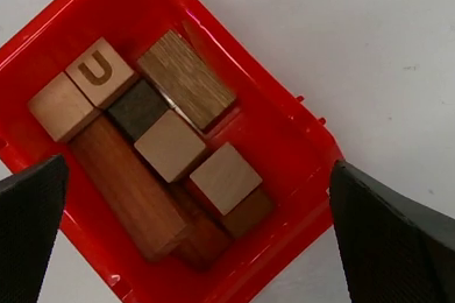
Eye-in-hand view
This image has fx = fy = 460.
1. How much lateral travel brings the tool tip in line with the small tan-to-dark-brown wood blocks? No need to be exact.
left by 2 centimeters
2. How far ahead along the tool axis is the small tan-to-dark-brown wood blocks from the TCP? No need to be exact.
about 7 centimeters
